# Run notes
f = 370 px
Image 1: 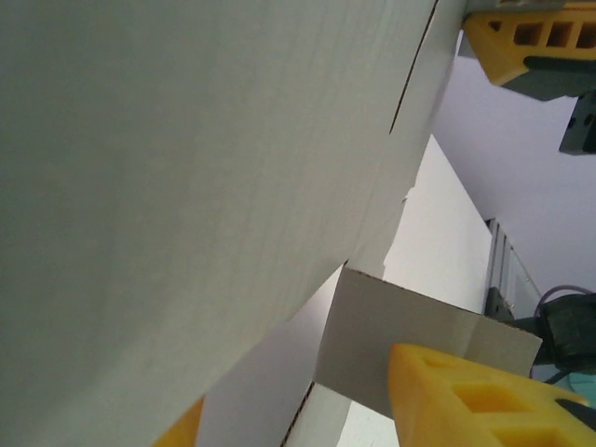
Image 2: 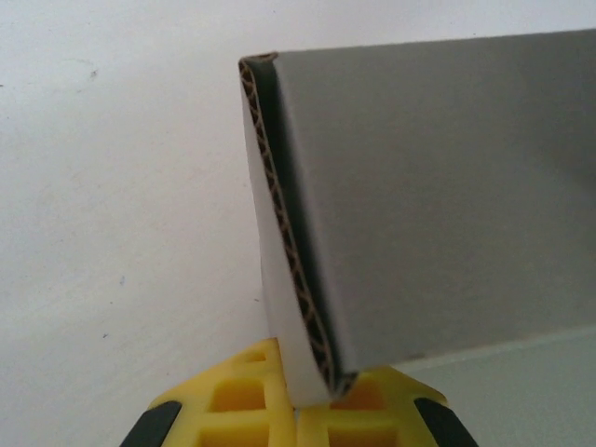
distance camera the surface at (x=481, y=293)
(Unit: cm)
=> 4.9 centimetres
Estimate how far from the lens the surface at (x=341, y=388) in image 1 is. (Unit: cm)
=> 10.1 centimetres
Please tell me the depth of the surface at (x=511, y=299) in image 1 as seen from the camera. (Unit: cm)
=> 60.6 centimetres
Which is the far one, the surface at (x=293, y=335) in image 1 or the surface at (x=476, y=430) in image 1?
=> the surface at (x=293, y=335) in image 1
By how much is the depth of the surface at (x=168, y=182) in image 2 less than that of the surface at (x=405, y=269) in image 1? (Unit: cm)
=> 27.5 centimetres
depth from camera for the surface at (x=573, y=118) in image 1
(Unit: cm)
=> 18.6 centimetres
